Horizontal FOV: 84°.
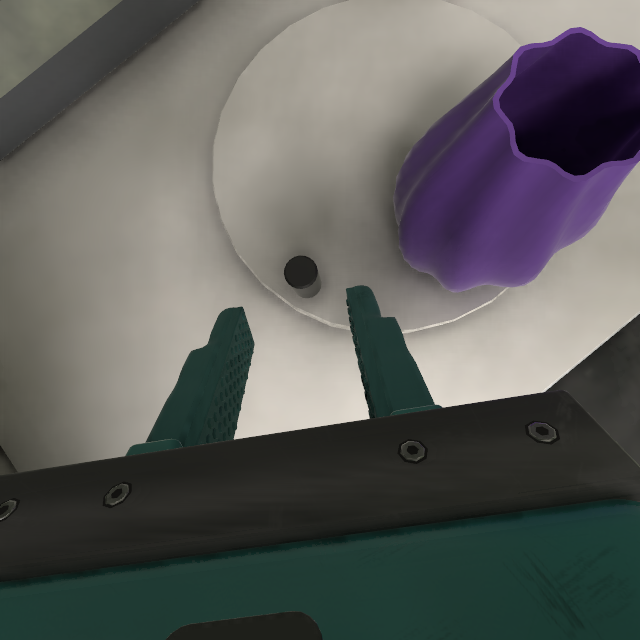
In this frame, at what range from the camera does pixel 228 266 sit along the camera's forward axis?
0.22 metres

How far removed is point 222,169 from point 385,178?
9.3 cm

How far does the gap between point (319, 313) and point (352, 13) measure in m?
0.18

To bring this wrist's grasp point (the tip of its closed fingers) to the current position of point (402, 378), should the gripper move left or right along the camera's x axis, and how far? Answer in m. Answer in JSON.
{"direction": "right", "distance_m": 0.031}

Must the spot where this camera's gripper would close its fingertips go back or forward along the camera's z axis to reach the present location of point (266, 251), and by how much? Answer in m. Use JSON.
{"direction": "forward", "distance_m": 0.045}

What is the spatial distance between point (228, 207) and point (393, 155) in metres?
0.10

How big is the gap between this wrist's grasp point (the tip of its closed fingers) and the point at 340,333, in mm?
62

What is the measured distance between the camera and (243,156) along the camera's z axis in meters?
0.20

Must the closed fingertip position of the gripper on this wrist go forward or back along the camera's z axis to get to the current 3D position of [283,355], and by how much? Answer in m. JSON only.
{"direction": "forward", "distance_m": 0.059}

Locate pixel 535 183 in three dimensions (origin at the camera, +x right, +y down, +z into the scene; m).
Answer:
(0.059, -0.037, 0.097)

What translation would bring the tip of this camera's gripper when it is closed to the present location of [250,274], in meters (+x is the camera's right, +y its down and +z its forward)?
(-0.034, -0.027, 0.065)

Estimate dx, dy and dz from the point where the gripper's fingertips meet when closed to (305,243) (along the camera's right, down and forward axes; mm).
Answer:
(1, -41, 44)

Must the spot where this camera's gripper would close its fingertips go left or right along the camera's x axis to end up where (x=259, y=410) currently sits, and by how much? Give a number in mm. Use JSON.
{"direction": "left", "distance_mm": 27}

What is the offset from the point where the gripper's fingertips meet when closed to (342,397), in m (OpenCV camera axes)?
(0.022, 0.047, 0.054)

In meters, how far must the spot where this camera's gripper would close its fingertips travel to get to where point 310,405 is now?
0.07

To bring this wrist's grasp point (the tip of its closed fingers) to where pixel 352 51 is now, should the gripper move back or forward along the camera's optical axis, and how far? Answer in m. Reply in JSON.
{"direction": "forward", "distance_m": 0.053}

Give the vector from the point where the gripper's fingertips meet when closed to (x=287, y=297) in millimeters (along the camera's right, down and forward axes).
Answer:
(-9, -11, 42)

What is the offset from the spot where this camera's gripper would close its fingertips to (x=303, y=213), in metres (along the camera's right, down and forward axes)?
(0.000, -0.058, 0.045)

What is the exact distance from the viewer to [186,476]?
6.1cm

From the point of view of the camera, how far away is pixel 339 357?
0.686ft
